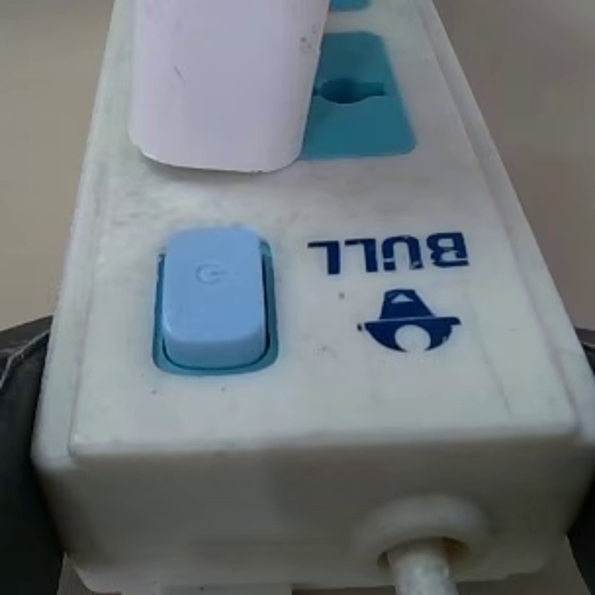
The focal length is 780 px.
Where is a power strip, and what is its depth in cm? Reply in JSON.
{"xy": [318, 382], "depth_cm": 7.5}
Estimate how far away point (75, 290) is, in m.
0.083
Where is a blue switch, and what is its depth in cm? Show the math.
Location: (214, 300)
Endpoints: (161, 299), (265, 299)
Apparent span = 265 - 161 = 104 px
Actual span ≈ 1.0 cm
Distance = focal length × actual span / apparent span = 780 × 1.0 / 104 = 7.5 cm
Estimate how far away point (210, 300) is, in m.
0.079
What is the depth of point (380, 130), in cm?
9.9
